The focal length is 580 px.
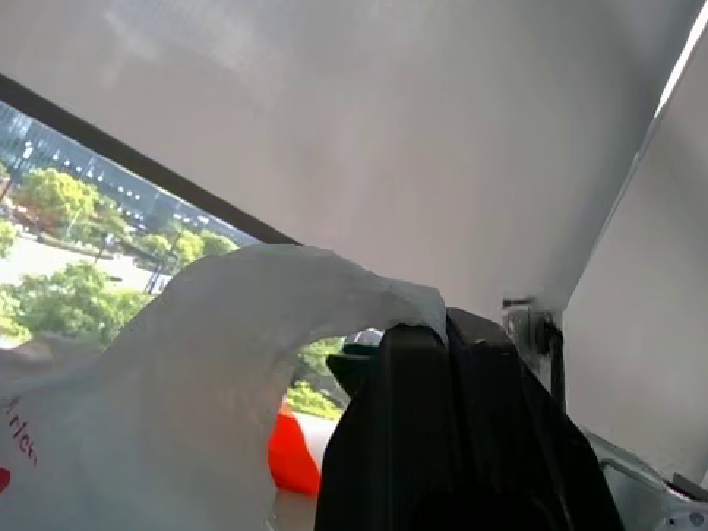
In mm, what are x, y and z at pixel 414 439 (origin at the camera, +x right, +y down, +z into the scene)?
(7, 20, 65)

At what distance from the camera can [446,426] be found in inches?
2.67

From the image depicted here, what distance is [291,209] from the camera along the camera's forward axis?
1036mm

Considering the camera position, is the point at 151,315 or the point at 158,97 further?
the point at 158,97

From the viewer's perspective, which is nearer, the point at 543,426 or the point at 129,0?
the point at 543,426

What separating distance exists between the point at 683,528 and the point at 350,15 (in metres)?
0.942

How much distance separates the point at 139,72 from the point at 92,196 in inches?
7.74

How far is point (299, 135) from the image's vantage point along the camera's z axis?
100.6 centimetres

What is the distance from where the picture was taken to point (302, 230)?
1059 mm

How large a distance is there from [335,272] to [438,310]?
0.028 metres

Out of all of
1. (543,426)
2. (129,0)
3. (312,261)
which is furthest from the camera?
(129,0)

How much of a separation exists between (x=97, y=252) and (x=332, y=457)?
926 millimetres

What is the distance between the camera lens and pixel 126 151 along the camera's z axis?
87.1 centimetres

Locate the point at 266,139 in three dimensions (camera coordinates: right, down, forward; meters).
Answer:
(-0.143, -0.208, 0.976)

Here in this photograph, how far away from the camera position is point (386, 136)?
1.108 m

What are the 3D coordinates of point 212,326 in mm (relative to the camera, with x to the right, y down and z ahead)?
(-32, 14, 132)

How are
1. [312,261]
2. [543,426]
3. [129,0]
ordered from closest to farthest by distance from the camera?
[543,426], [312,261], [129,0]

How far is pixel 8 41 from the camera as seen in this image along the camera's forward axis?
0.747 meters

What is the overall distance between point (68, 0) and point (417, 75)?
1.958ft

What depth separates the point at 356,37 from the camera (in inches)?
39.98

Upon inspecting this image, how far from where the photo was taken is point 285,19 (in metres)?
0.941

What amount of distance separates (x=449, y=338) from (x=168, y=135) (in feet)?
2.893
